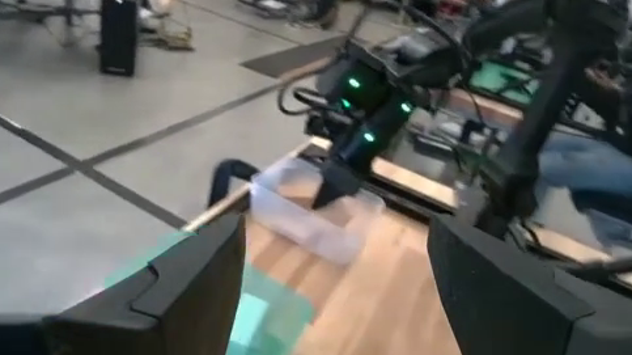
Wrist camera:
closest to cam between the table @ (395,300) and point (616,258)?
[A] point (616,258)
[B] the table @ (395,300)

B

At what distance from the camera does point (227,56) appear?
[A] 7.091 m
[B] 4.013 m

B

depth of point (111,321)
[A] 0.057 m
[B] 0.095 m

A

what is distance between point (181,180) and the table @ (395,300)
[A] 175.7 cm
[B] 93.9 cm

A

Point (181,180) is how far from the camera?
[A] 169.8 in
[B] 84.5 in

B

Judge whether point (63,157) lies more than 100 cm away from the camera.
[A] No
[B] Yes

B

